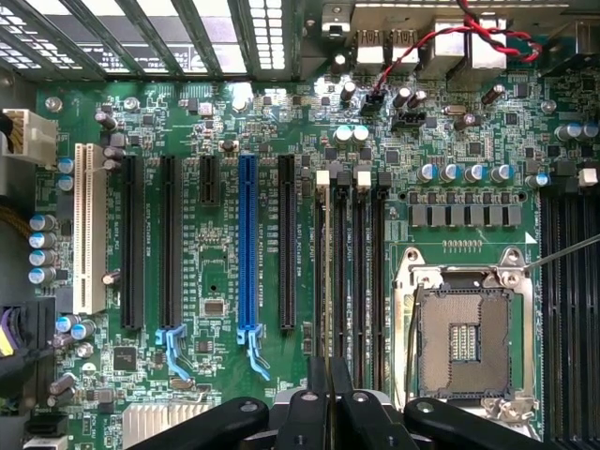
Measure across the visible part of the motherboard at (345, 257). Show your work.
Physical size ~ 27.2 cm
Endpoints: (35, 267), (539, 251)
Size in pixels = sqrt((539 - 35)**2 + (267 - 251)**2) = 504 px
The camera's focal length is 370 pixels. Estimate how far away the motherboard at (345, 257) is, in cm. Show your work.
Depth = focal length * physical size / size in pixels = 370 * 27.2 / 504 = 20.0 cm
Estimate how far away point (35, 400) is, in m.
0.183
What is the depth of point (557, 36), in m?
0.189
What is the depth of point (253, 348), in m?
0.186
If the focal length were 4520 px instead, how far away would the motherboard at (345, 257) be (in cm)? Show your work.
Depth = focal length * physical size / size in pixels = 4520 * 27.2 / 504 = 243.9 cm
